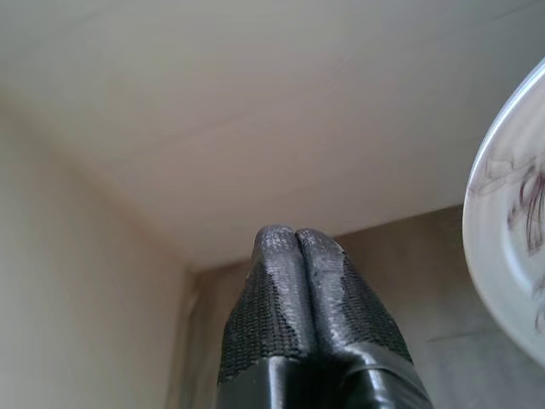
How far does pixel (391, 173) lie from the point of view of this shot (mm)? 813
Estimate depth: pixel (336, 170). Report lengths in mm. 794
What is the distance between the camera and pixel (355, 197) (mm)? 862
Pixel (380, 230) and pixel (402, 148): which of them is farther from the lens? pixel (380, 230)
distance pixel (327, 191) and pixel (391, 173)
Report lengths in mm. 153
